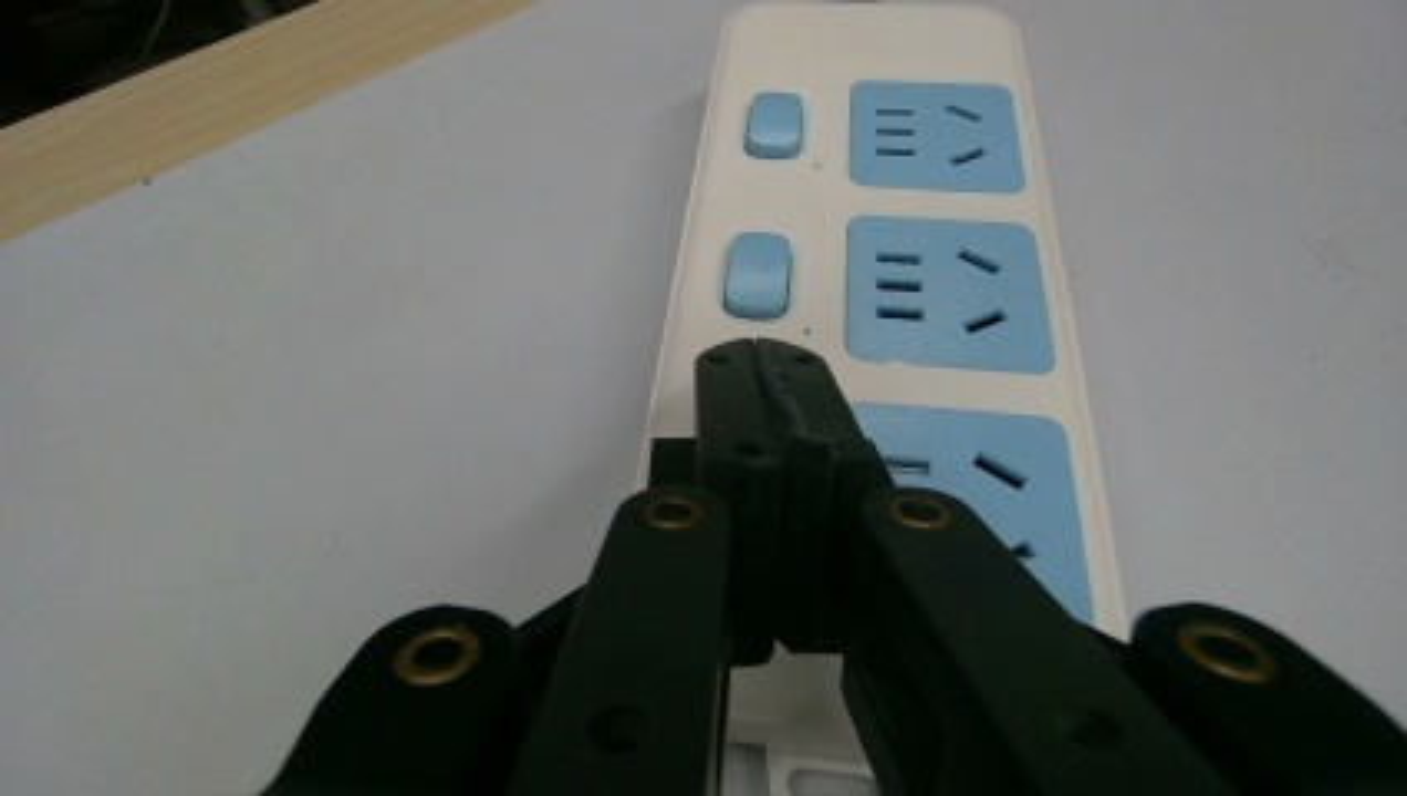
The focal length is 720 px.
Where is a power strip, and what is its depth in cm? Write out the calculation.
Position in the image: (871, 250)
Edges: (668, 320), (1070, 320)
Apparent size = 1070 − 668 = 402 px
Physical size ≈ 6.9 cm
Depth = focal length × physical size / apparent size = 720 × 6.9 / 402 = 12.4 cm
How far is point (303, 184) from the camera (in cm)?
19.5
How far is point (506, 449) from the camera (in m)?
0.148
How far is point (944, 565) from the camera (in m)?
0.066
